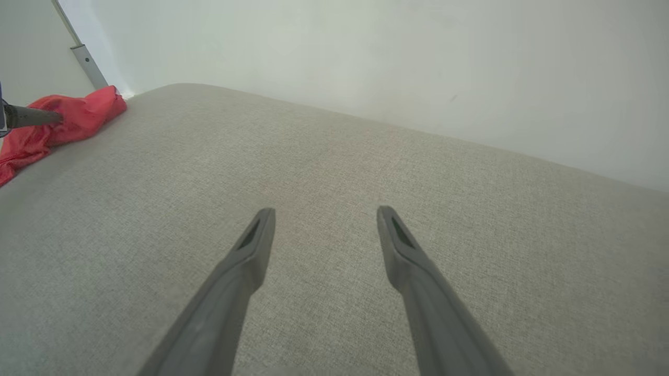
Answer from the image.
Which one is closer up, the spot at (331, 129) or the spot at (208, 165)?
spot at (208, 165)

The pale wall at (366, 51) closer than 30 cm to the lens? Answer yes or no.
no

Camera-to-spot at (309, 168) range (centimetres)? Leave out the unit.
27.6

